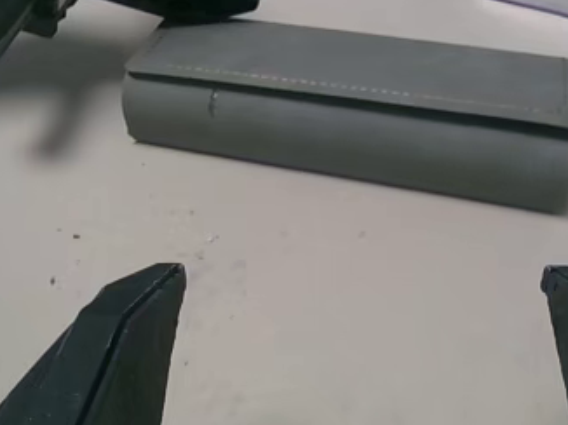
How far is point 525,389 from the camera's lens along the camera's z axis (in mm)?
170

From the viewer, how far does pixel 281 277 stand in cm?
19.8

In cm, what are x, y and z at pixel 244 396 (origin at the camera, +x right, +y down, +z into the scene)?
(-0.9, 4.6, 17.0)

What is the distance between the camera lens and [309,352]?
17.9cm

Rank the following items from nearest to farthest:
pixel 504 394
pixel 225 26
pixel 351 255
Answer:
pixel 504 394 → pixel 351 255 → pixel 225 26

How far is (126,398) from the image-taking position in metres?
0.094

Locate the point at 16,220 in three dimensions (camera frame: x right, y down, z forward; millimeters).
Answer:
(-84, 2, 217)

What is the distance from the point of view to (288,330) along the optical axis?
0.607 ft

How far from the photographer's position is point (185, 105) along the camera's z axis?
0.770 ft

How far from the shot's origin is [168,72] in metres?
0.233

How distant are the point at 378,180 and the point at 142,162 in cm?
8.1

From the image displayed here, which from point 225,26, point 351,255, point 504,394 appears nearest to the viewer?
point 504,394

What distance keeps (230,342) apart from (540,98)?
122 mm

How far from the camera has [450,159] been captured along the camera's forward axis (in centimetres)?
22.0

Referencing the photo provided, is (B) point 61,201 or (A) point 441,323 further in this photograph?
(B) point 61,201

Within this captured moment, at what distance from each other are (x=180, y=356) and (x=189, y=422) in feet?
0.065

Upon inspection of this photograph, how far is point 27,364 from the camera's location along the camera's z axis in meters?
0.177

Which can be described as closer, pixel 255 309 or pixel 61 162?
pixel 255 309

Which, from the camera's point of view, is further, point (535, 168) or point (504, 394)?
point (535, 168)

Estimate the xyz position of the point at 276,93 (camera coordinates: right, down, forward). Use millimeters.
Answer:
(-2, -40, 228)

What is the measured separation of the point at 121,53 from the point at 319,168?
11.4cm

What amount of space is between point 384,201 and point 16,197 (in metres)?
0.120

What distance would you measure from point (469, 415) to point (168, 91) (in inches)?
5.60
